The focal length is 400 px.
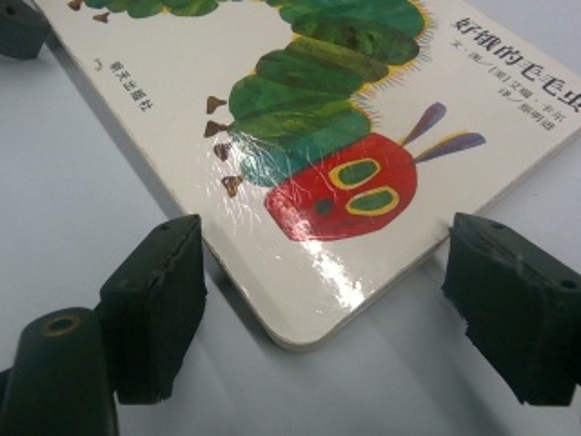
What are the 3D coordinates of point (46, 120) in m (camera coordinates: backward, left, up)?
(-0.136, 0.084, 0.034)

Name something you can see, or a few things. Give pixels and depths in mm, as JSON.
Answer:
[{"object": "book", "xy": [334, 137], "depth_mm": 106}]

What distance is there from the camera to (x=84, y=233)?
4.48 inches

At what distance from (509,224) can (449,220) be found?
0.031 m

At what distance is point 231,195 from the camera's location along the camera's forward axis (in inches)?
3.91

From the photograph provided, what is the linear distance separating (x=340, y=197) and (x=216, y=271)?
3.5cm

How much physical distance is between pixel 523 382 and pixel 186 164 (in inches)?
3.45

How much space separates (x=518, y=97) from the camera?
0.124 metres

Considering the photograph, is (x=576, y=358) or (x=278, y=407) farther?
(x=278, y=407)

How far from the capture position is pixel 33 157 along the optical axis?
0.420ft

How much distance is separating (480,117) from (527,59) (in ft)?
0.146

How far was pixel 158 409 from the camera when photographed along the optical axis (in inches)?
3.60

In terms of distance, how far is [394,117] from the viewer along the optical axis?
111 mm

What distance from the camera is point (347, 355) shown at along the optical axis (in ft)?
0.318

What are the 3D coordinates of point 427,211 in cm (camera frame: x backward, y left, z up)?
(-9.6, -3.3, 0.2)

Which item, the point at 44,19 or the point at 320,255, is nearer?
the point at 320,255

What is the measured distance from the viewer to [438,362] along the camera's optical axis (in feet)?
0.314

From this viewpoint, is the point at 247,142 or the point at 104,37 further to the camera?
the point at 104,37
